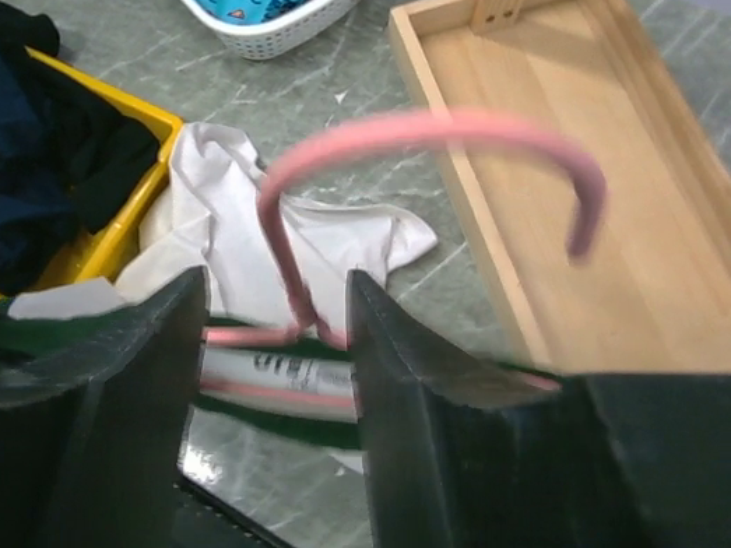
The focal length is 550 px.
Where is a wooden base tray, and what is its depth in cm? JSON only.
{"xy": [577, 69], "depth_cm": 60.0}
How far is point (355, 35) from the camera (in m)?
0.646
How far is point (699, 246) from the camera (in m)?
0.527
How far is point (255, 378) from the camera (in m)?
0.240
